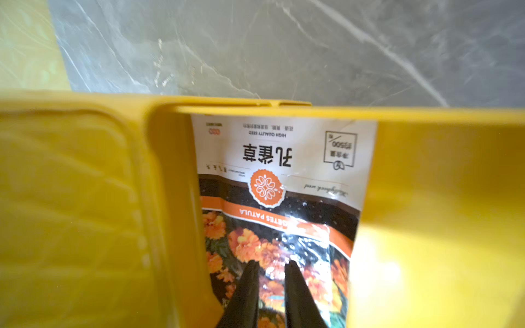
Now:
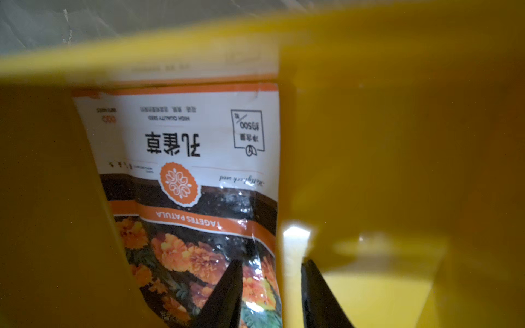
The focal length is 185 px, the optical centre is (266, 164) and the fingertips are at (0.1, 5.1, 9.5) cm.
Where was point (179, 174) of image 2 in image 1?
[268, 180]
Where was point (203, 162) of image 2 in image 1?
[292, 171]
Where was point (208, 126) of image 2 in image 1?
[302, 142]
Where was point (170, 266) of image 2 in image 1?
[242, 257]
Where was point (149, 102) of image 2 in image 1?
[252, 120]
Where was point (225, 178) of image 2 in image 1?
[309, 187]
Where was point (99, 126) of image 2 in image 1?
[205, 137]
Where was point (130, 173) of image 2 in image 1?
[223, 175]
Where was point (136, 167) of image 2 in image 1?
[231, 171]
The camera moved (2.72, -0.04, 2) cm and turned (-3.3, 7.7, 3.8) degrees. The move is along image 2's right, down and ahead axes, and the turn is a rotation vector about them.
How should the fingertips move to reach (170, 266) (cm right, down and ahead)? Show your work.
In image 1: (242, 257)
Lens distortion: small
Without the rotation = (242, 257) rotated by (3.3, -7.7, -3.8) degrees = (223, 248)
Shift in x = 223 − 170 = 53 px
Pixels from centre = 223 − 266 = -43 px
Depth = (focal length × move right − pixels from centre × move ahead) ÷ shift = (185 × 2.72 − (-43) × 2) ÷ 53 = (503.2 − (-86)) ÷ 53 = 589.2 ÷ 53 = 11.1 cm
Right of the camera ≈ -5.8 cm
Down from the camera ≈ 5.7 cm
From the fingertips = (right, down, depth) − fingertips = (-5.8, 5.7, 11.1) − (0.1, 5.1, 9.5) = (-5.9, 0.6, 1.6) cm
Would the fingertips close on that exact spot? no
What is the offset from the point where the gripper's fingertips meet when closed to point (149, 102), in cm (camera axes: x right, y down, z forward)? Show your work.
In image 1: (252, 120)
Lens distortion: small
Without the rotation = (252, 120) rotated by (3.3, -7.7, -3.8) degrees = (223, 109)
Shift in x = 223 − 149 = 74 px
Pixels from centre = 223 − 266 = -43 px
Depth = (focal length × move right − pixels from centre × move ahead) ÷ shift = (185 × 2.72 − (-43) × 2) ÷ 74 = (503.2 − (-86)) ÷ 74 = 589.2 ÷ 74 = 8.0 cm
Right of the camera ≈ -5.1 cm
Down from the camera ≈ -2.5 cm
From the fingertips = (right, down, depth) − fingertips = (-5.1, -2.5, 8.0) − (0.1, 5.1, 9.5) = (-5.2, -7.6, -1.5) cm
Would the fingertips close on that exact spot? no
